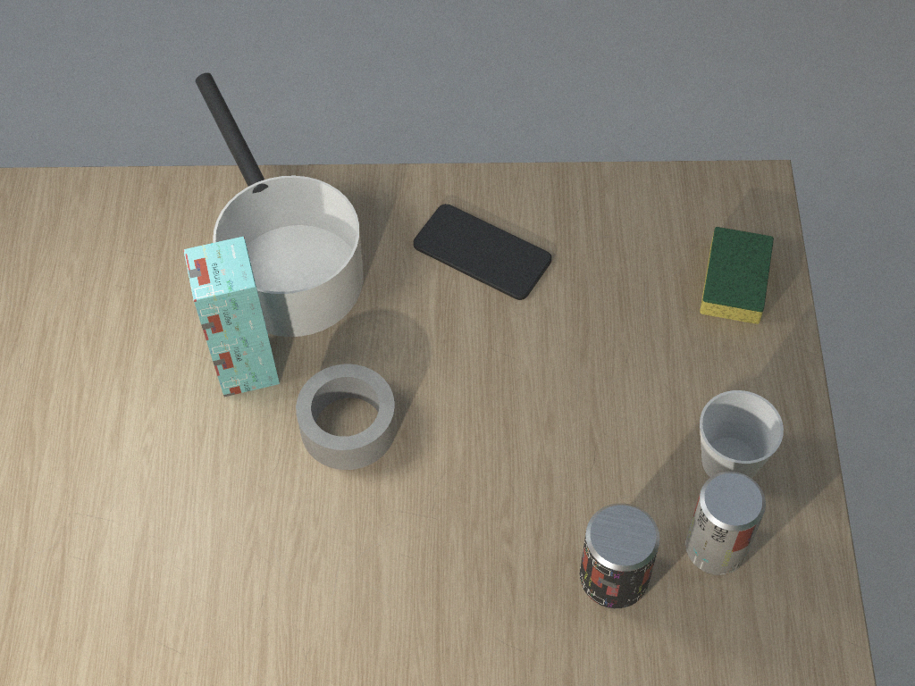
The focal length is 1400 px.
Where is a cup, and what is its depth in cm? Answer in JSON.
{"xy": [738, 433], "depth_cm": 156.4}
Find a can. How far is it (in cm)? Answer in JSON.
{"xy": [618, 555], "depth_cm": 138.5}
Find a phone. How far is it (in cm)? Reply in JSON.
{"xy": [482, 251], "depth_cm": 170.8}
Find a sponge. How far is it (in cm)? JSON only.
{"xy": [737, 275], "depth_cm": 165.4}
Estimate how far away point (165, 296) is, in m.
1.689
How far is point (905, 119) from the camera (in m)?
2.667
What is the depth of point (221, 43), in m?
2.796
